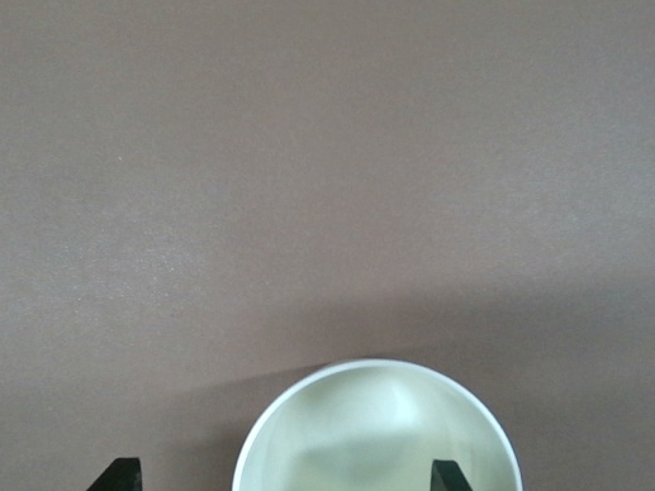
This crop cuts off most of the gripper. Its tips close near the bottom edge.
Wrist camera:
How far forward of the tool tip is the cup, along the tool axis?
Answer: 1.5 inches
How far do the fingertips need to slide left or right to match up with the cup?
Answer: right by 0.7 inches
